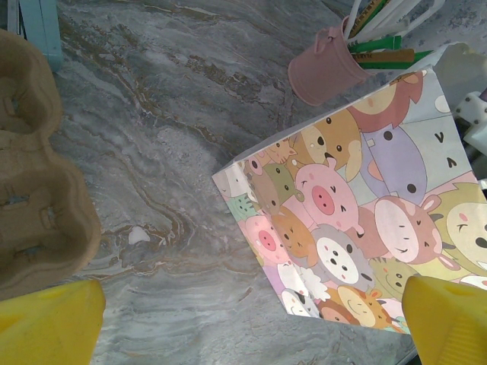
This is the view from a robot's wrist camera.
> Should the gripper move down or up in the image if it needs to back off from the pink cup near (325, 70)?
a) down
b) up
a
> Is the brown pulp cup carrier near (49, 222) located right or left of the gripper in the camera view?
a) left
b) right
a
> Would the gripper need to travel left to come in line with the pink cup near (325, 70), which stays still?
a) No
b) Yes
a
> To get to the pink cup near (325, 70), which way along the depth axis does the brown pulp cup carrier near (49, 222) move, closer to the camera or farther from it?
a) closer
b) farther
b
